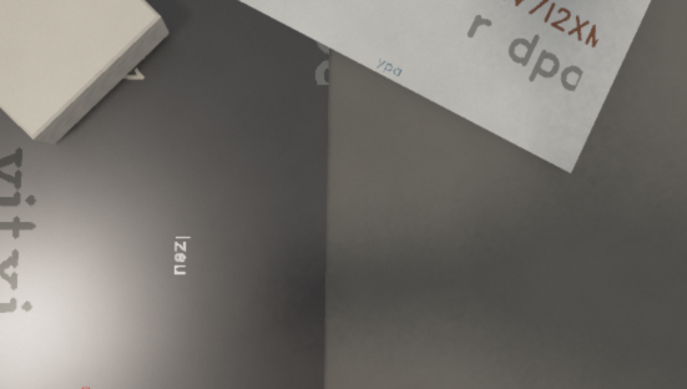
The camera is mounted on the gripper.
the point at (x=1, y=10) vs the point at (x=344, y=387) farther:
the point at (x=344, y=387)
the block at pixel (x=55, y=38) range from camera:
21.9 centimeters
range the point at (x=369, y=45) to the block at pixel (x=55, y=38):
11.7 centimeters
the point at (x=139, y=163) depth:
25.0 centimeters
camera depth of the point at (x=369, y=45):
26.2 centimeters
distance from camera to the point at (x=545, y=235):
27.7 centimeters
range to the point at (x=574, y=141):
27.6 centimeters
